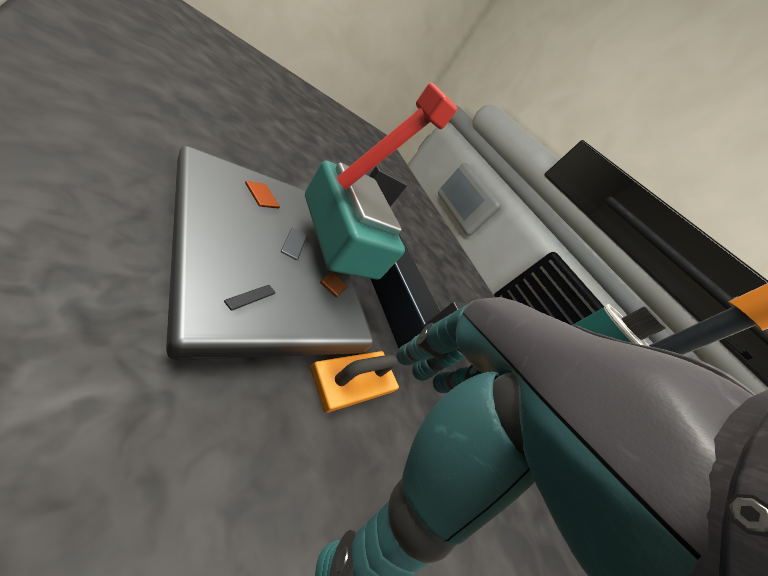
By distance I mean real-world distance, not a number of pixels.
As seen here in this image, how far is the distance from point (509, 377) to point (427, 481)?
0.036 metres

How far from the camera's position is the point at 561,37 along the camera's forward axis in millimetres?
2264

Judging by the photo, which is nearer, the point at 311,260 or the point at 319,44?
the point at 311,260

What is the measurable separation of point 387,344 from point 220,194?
0.277 meters

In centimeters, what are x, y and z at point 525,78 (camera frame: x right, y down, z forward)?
(120.6, -178.5, 244.4)

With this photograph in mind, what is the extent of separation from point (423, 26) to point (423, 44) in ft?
0.463

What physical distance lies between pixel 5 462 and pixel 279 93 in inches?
33.11

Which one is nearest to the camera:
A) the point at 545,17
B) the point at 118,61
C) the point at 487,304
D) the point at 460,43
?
the point at 487,304

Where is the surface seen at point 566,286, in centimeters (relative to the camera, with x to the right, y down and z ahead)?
(115.0, -0.9, 180.7)

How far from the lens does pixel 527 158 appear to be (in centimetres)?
214.3

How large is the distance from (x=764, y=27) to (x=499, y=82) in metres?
1.550

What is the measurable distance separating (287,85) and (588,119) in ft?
7.296

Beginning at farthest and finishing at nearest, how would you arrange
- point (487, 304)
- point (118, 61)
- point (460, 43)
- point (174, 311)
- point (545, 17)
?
point (460, 43)
point (545, 17)
point (118, 61)
point (174, 311)
point (487, 304)

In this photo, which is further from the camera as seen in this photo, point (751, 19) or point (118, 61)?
point (751, 19)

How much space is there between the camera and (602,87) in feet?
6.609

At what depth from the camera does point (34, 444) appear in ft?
0.532

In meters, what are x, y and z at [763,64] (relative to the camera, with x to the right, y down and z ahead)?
(1.971, -1.161, 1.490)

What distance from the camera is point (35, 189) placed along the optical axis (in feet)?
0.803

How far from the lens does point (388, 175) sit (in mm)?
486

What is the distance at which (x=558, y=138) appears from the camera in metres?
2.189

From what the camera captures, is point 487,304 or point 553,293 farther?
point 553,293

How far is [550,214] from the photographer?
202.4 centimetres

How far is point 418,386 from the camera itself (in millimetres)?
381
